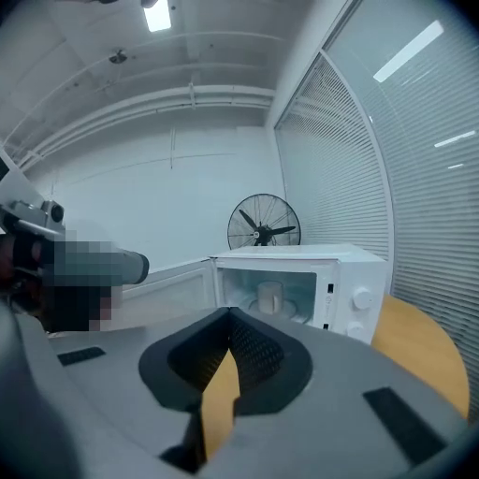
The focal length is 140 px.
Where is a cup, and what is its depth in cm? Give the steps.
Location: (270, 297)
Edge pixels: (257, 298), (283, 298)
Size in pixels = 283 - 257 = 26 px
Real size: about 7.8 cm
Depth = focal length * real size / size in pixels = 140 * 7.8 / 26 = 42.0 cm
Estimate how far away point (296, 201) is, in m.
1.343
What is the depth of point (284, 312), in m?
0.425
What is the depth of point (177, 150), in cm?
166.3
